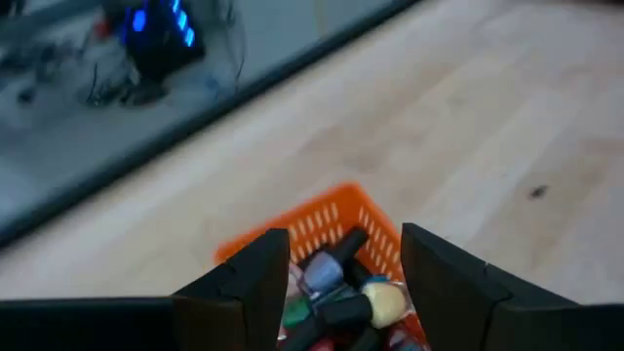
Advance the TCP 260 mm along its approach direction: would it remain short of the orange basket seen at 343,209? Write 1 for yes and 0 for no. 0
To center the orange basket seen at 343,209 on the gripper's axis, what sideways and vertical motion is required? right 11 mm / down 48 mm
